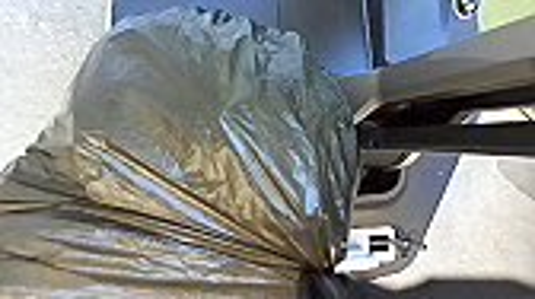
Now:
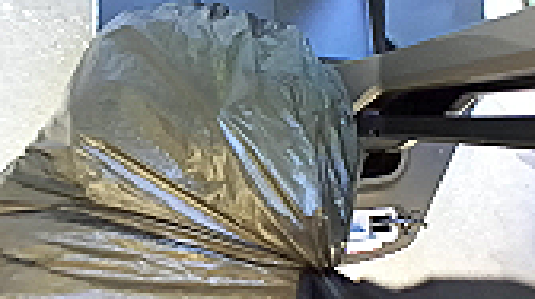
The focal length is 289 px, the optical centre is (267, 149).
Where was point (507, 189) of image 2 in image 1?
[507, 219]
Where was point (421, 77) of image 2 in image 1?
[417, 89]
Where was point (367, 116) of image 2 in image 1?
[366, 128]
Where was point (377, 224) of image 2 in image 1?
[375, 243]
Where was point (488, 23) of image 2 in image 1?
[480, 36]
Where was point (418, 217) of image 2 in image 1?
[417, 238]
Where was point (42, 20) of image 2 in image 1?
[55, 32]
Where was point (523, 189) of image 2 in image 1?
[523, 219]
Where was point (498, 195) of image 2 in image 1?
[497, 225]
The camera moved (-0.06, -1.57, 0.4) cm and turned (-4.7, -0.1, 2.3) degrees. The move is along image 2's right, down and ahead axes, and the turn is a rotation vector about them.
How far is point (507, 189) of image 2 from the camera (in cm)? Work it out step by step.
Match in image 1: (507, 219)
Lens distortion: small
Without the rotation = (507, 219) rotated by (4.7, 0.1, -2.3) degrees = (506, 185)
Disparity in y = 185 - 189 = -4 px, too small to triangulate
Estimated depth: about 123.9 cm
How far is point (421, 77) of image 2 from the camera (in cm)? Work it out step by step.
Match in image 1: (417, 89)
Lens distortion: small
Without the rotation = (417, 89) rotated by (4.7, 0.1, -2.3) degrees = (418, 58)
Disparity in y = 58 - 77 = -19 px
Pixels from centre = 58 - 149 = -91 px
Depth = (focal length * move down - pixels from centre * move ahead) / disparity = (289 * (-1.57) - (-91) * 0.4) / (-19) = (-453.73 - (-36.4)) / (-19) = -417.33 / (-19) = 22.0 cm
